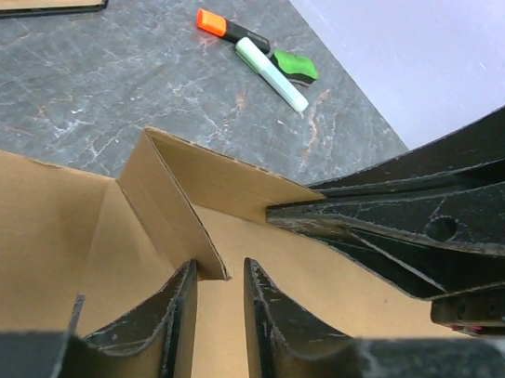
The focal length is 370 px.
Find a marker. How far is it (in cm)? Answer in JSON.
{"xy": [247, 50], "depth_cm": 45.1}
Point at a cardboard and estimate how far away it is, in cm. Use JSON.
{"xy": [24, 234], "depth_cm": 16.4}
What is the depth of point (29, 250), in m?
0.165
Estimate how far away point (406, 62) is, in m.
0.560
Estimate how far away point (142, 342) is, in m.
0.072
